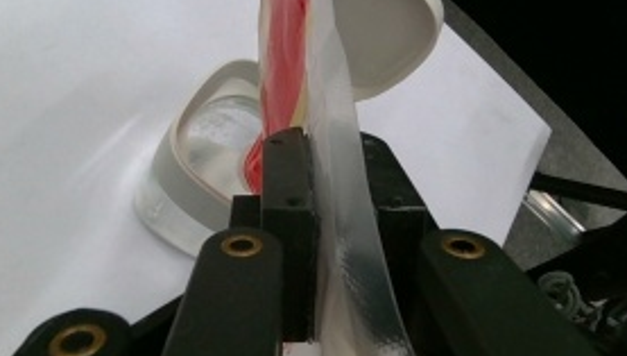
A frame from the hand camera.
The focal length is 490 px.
depth reading for the point at column 551, row 180 - 1394 mm
the point at column 134, row 286 distance to camera - 276 mm
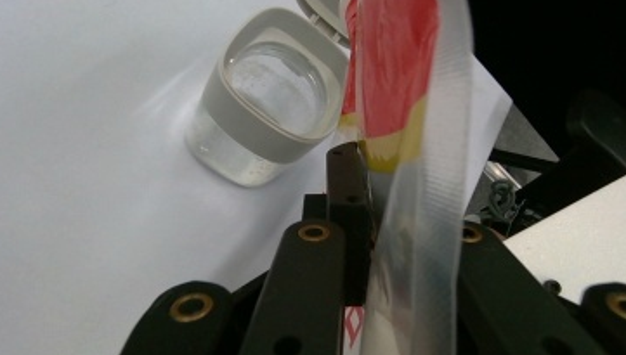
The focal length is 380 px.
depth reading for the point at column 169, row 35 - 292 mm
the point at column 267, row 262 distance to camera - 278 mm
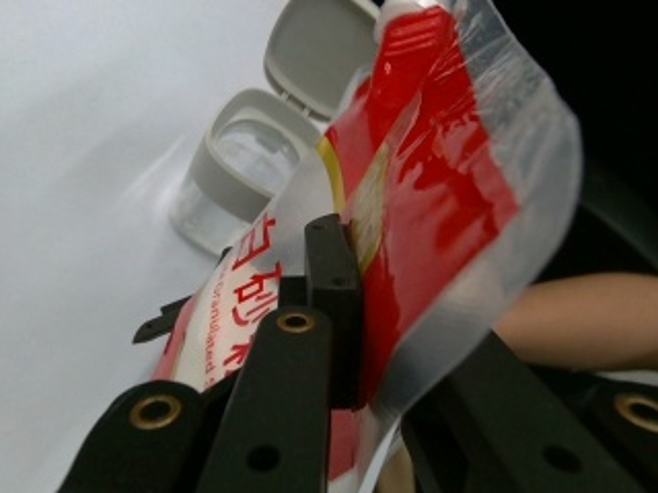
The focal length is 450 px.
depth reading for the point at column 40, row 374 - 252 mm
the point at column 192, row 134 distance to camera - 371 mm
